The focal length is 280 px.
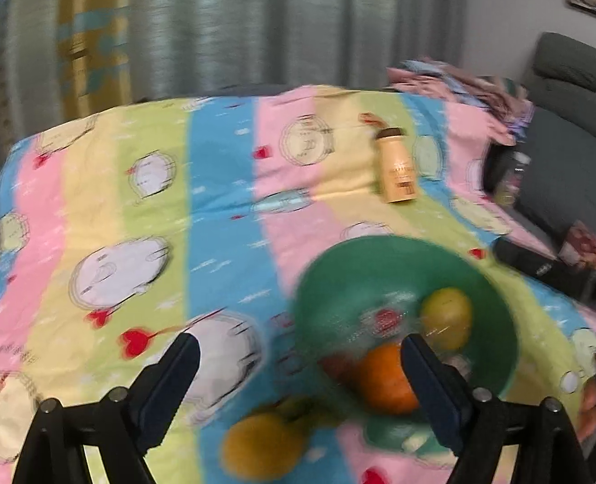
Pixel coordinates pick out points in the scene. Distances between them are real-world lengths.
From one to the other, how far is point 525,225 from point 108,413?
0.804 meters

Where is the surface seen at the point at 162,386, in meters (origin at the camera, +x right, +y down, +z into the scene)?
(-0.044, 0.046, 0.073)

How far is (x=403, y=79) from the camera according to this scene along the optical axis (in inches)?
25.41

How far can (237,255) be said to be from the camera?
377 millimetres

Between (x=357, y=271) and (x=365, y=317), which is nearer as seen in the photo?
(x=365, y=317)

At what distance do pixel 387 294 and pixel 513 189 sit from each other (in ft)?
1.856

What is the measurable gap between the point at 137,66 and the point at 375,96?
2.254 ft

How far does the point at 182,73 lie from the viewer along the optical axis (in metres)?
0.679

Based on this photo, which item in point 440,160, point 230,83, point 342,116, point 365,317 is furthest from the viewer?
point 230,83

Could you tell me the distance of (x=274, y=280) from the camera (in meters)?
0.336

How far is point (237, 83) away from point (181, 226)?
0.576 meters

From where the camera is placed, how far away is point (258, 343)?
26.5cm

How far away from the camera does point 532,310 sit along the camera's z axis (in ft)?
0.956

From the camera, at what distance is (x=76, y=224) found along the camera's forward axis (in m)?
0.385

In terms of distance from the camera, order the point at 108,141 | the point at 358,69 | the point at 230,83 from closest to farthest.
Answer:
the point at 108,141 < the point at 230,83 < the point at 358,69

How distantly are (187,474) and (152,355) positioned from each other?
0.129 m

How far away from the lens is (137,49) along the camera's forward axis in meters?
0.580

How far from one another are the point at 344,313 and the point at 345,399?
0.443ft

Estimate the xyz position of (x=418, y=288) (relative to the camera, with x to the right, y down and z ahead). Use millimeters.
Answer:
(138, 52, 296)

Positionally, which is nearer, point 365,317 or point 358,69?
point 365,317

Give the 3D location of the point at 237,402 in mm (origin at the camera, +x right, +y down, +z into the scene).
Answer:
(-54, 140, 212)

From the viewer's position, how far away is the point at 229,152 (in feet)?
1.474

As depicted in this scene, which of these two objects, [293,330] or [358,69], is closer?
[293,330]
